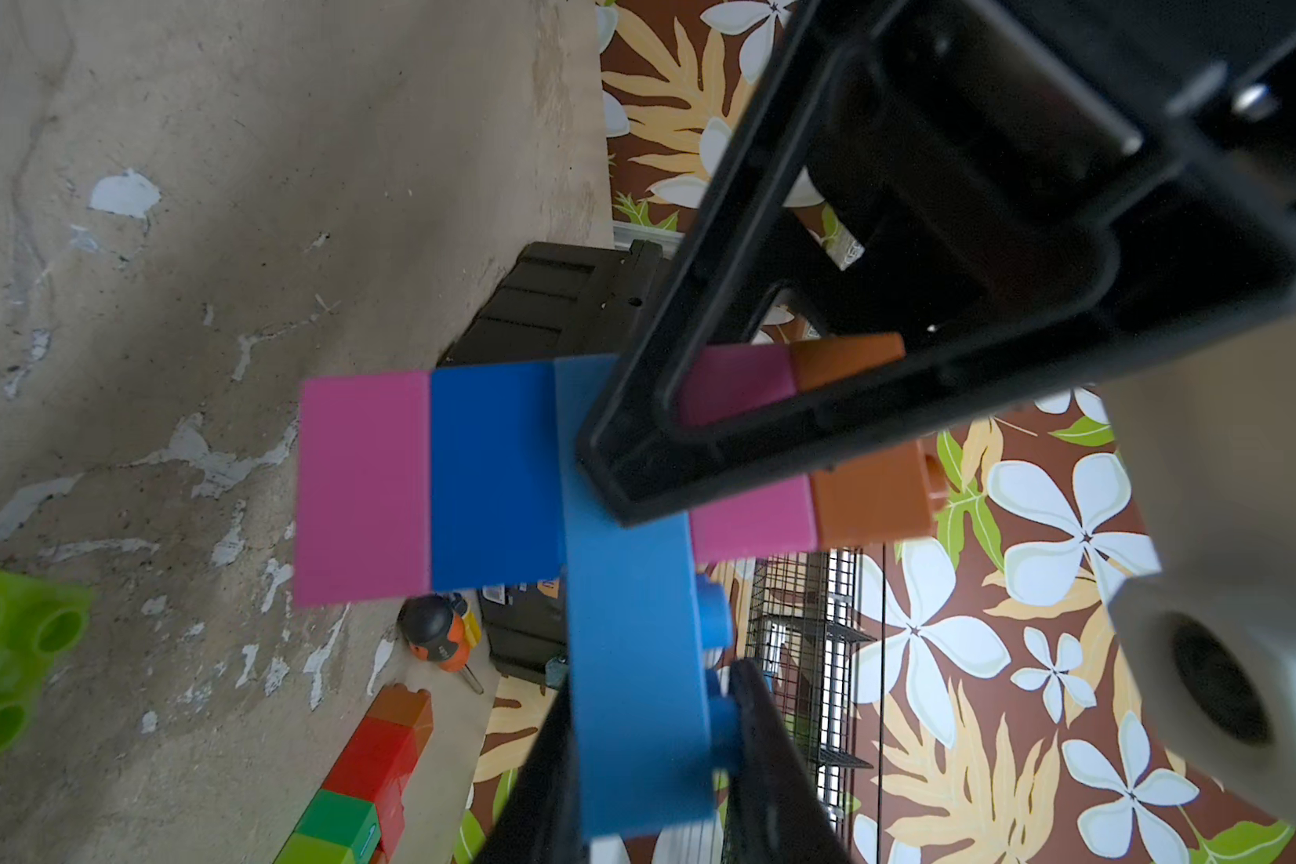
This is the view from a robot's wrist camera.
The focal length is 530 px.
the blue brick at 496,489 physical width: 19 millimetres
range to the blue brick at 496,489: 79 millimetres
